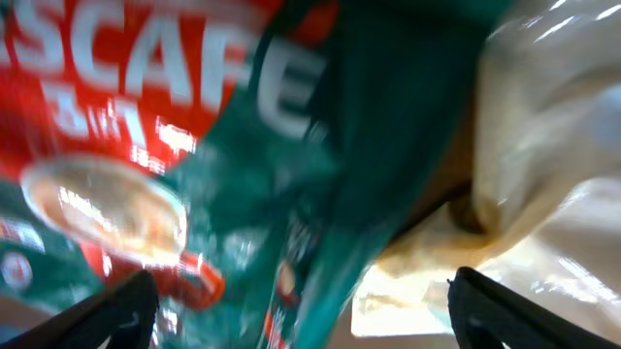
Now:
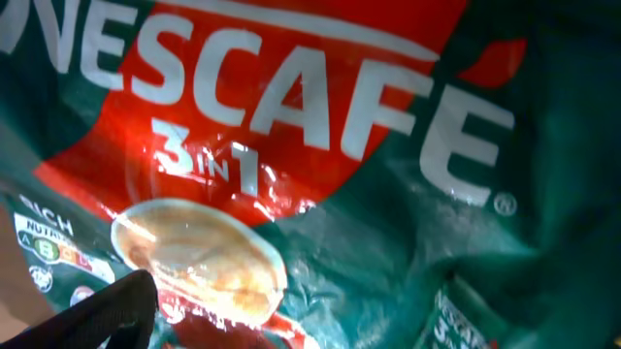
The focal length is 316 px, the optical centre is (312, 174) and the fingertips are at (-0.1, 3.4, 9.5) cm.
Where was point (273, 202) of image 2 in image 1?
[159, 152]
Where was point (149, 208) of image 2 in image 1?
[55, 168]
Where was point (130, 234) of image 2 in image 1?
[42, 195]
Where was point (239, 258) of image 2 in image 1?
[142, 205]
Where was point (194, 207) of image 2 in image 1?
[94, 163]
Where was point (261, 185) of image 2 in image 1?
[146, 138]
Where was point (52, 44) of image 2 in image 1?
out of view
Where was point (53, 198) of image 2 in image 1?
out of view
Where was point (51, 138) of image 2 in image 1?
out of view
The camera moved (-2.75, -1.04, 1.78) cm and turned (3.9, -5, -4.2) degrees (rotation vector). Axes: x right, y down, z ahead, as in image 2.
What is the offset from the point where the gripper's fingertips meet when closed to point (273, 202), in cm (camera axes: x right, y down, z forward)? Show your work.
In image 1: (159, 152)
Lens distortion: small
With the camera's turn undone = (159, 152) rotated by (-3.9, 5, 4.2) degrees = (193, 164)
Shift in x = 193 - 273 = -80 px
Pixels from centre = 193 - 312 = -119 px
Depth = (focal length * move right - pixels from centre * move ahead) / shift = (316 * (-2.75) - (-119) * 1.78) / (-80) = (-869 - (-211.82)) / (-80) = -657.18 / (-80) = 8.2 cm
Right of the camera = (x - centre x) * depth / focal length = (273 - 312) * 8.2 / 316 = -1.0 cm
Down from the camera = (y - centre y) * depth / focal length = (202 - 174) * 8.2 / 316 = 0.7 cm
Offset = (right, down, depth) - fingertips = (-1.0, 0.7, 8.2) - (-0.1, 3.4, 9.5) = (-0.9, -2.7, -1.3) cm
Between the fingers? no
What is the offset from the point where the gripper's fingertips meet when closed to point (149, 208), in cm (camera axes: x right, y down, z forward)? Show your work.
In image 1: (55, 168)
Lens distortion: small
With the camera's turn undone = (55, 168) rotated by (-3.9, 5, 4.2) degrees = (98, 173)
Shift in x = 98 - 149 = -51 px
Pixels from centre = 98 - 312 = -214 px
Depth = (focal length * move right - pixels from centre * move ahead) / shift = (316 * (-2.75) - (-214) * 1.78) / (-51) = (-869 - (-380.92)) / (-51) = -488.08 / (-51) = 9.6 cm
Right of the camera = (x - centre x) * depth / focal length = (149 - 312) * 9.6 / 316 = -5.0 cm
Down from the camera = (y - centre y) * depth / focal length = (208 - 174) * 9.6 / 316 = 1.0 cm
Offset = (right, down, depth) - fingertips = (-5.0, 1.0, 9.6) - (-0.1, 3.4, 9.5) = (-4.9, -2.4, 0.1) cm
Between the fingers? no
